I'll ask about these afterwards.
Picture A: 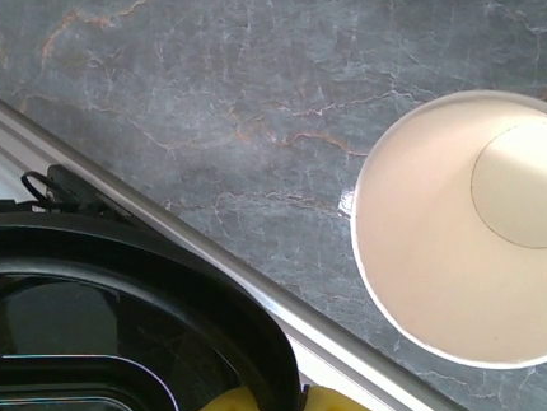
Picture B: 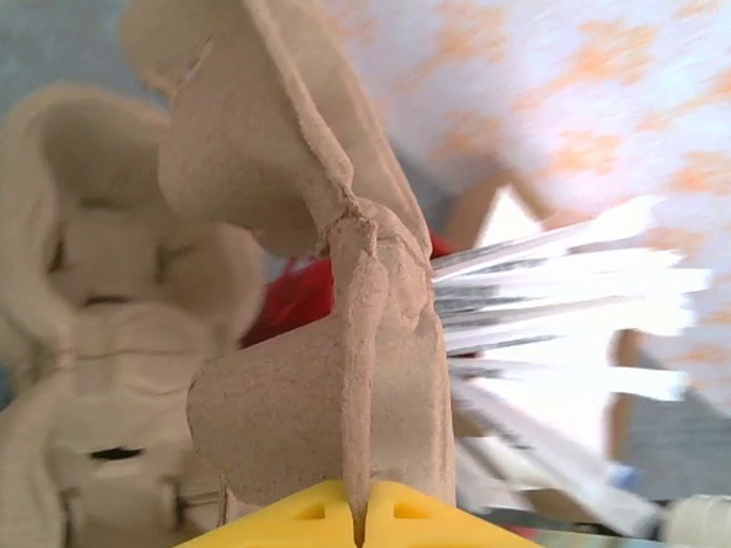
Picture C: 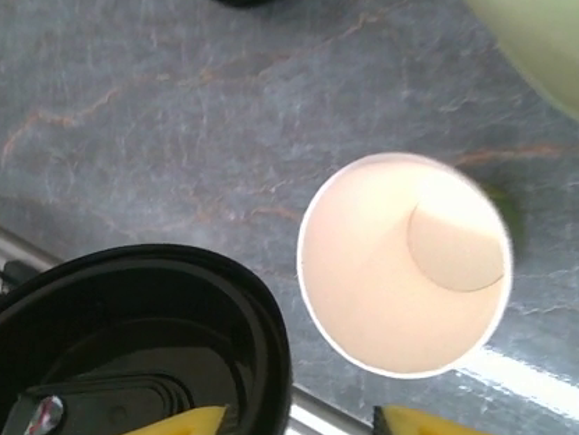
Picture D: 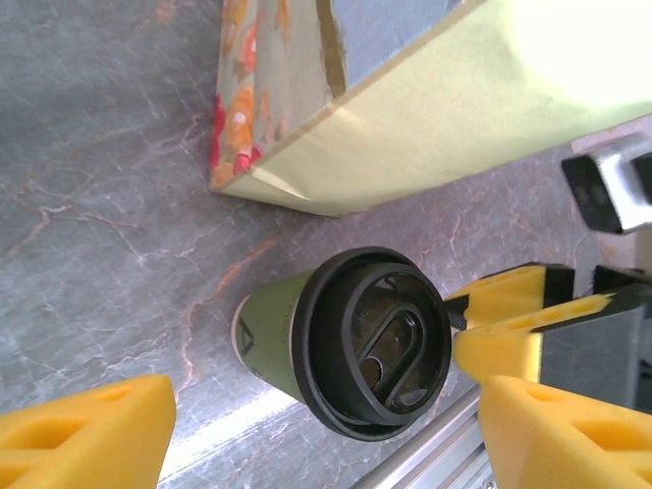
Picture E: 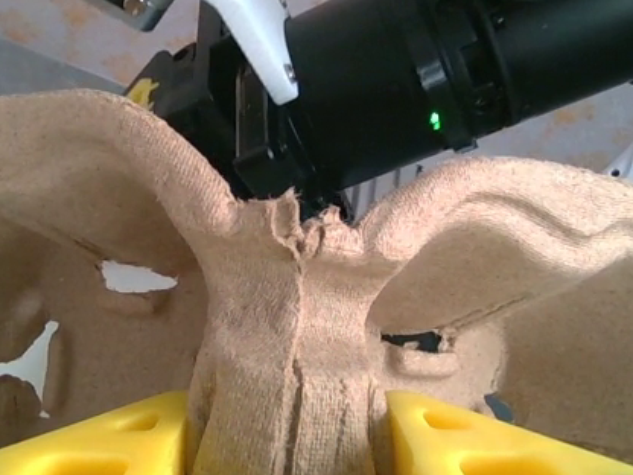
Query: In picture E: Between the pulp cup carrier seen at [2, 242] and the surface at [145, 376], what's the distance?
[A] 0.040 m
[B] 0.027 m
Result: A
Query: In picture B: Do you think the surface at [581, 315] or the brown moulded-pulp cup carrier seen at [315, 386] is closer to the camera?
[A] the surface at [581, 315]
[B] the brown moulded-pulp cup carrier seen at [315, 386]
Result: B
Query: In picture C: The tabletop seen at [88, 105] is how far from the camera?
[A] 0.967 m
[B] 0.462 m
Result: B
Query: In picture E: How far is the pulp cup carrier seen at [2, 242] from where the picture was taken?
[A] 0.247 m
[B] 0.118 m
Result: B
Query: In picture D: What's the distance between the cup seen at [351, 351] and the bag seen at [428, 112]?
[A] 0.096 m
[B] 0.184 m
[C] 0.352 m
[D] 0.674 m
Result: A
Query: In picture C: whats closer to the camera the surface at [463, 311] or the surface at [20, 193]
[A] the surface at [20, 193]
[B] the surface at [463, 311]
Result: B
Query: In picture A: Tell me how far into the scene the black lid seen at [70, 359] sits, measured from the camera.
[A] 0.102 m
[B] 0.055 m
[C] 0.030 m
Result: A
